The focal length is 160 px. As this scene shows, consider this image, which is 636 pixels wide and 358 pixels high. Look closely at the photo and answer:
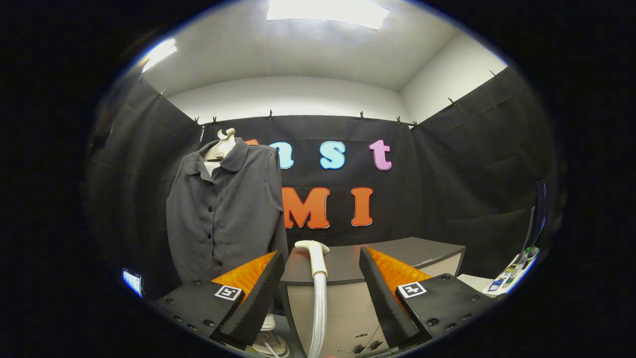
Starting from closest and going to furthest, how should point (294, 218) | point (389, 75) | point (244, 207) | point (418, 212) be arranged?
point (244, 207) < point (294, 218) < point (418, 212) < point (389, 75)

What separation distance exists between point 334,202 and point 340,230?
0.831 feet

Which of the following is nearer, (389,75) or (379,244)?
(379,244)

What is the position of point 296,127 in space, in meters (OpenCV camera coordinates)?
(-0.221, -0.576, 1.318)

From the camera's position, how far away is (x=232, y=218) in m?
0.444

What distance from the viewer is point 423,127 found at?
1.277 meters

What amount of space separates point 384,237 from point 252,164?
1162mm

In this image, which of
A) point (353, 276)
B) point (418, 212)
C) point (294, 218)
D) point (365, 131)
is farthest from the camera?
point (365, 131)

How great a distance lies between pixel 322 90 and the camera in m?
2.209

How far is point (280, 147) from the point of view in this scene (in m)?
1.247

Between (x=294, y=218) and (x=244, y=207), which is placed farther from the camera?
(x=294, y=218)

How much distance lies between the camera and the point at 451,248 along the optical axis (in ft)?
1.203

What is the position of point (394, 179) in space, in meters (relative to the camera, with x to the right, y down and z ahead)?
(0.609, -0.057, 1.289)

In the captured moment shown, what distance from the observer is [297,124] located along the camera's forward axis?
1.329 m

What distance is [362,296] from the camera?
28.8cm

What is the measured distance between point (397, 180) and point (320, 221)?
751 millimetres

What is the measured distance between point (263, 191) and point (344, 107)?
2.237 meters

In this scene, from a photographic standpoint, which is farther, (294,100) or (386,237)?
(294,100)

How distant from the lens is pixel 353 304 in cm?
26.2

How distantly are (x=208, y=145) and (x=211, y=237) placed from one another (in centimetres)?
39.9

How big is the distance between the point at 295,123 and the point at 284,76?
5.975 feet

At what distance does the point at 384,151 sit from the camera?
132.5 centimetres

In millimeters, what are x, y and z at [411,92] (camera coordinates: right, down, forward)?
(1523, -1826, 2044)
